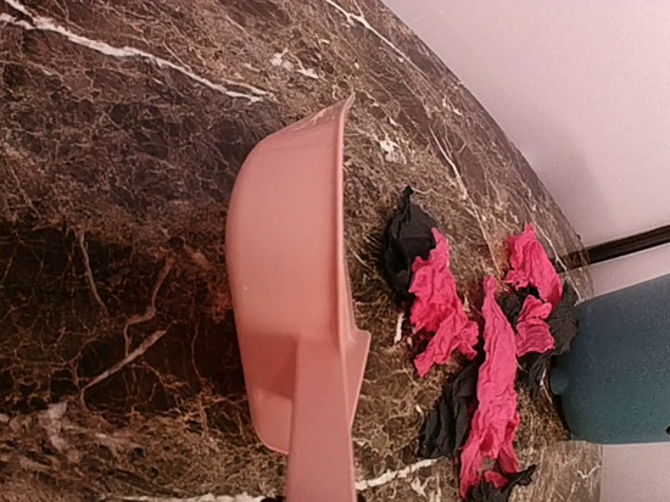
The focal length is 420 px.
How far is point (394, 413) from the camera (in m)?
0.26
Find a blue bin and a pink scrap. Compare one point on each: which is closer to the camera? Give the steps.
Blue bin: at (627, 381), depth ≈ 36.8 cm
Pink scrap: at (439, 313), depth ≈ 28.1 cm
Depths: 28.1 < 36.8
Closer to the camera: pink scrap
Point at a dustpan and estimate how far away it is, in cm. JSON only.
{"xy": [303, 347], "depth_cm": 11.3}
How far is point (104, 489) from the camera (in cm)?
14.5
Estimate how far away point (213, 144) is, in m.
0.22
